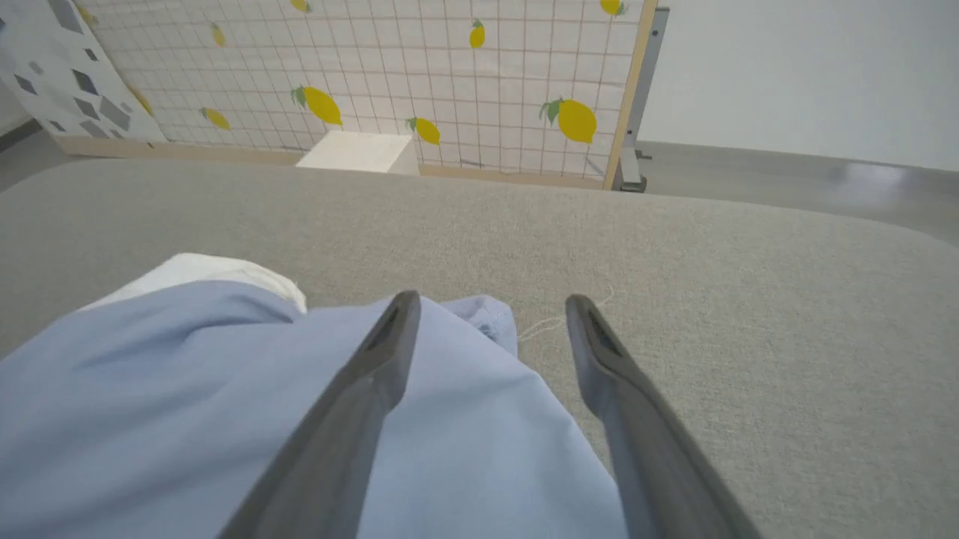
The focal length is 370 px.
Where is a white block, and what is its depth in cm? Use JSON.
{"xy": [371, 152], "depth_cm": 83.4}
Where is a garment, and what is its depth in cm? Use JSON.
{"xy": [161, 388], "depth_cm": 18.0}
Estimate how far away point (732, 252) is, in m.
0.280
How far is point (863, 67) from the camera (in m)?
0.721
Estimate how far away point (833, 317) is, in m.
0.236
